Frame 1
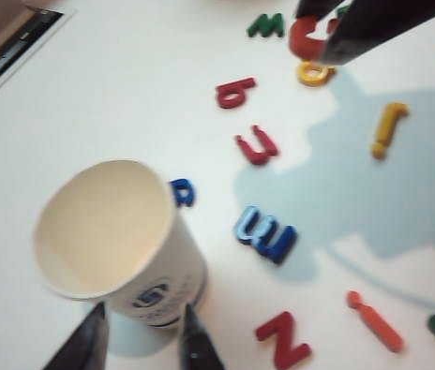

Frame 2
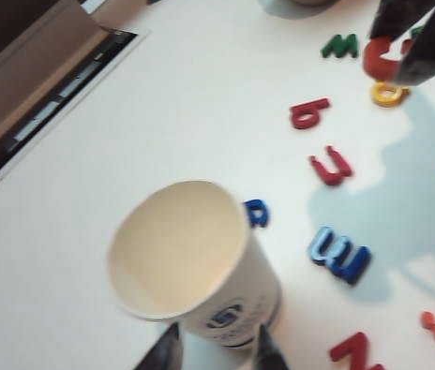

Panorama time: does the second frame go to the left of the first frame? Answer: Yes.
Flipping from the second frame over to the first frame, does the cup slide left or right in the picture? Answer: Left.
